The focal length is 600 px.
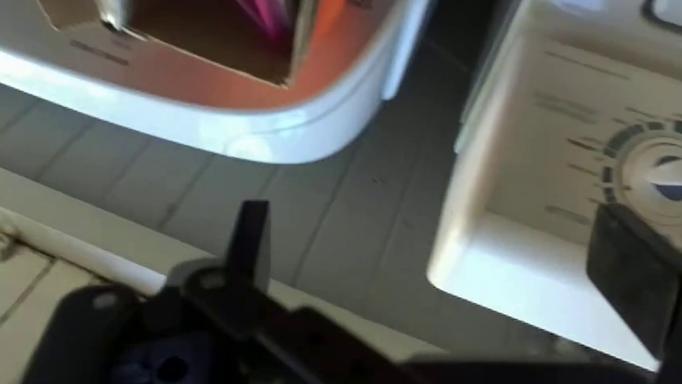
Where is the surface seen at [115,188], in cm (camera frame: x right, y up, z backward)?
(-26.0, 0.4, -68.0)

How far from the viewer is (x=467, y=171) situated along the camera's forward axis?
0.423 metres

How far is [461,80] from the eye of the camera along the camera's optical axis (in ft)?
2.942

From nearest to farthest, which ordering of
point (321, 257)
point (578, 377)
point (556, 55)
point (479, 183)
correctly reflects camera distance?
point (578, 377), point (479, 183), point (556, 55), point (321, 257)

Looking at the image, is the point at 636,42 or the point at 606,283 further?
the point at 636,42

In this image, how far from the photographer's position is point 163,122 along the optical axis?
0.444 metres

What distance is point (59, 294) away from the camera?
58.0 centimetres

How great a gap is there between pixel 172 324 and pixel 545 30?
0.424 m

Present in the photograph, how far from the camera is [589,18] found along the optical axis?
17.91 inches

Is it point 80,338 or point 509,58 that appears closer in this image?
point 80,338

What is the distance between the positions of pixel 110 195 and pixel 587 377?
0.651 m

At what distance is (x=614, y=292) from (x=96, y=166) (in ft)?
2.137

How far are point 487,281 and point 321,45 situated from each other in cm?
20.5

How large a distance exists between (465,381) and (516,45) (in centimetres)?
40.0

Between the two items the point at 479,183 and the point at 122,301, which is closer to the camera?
the point at 122,301

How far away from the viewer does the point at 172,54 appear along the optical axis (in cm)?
44.2

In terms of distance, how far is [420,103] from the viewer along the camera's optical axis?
2.846 feet

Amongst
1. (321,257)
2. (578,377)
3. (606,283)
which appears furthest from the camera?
(321,257)

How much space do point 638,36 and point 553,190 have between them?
146 millimetres

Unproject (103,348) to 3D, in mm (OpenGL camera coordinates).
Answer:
(-38, -25, -94)

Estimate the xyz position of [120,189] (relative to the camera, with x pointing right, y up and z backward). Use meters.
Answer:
(-0.254, 0.002, -0.680)

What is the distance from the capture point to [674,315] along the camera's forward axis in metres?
0.129

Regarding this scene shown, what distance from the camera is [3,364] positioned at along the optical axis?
52.4 cm
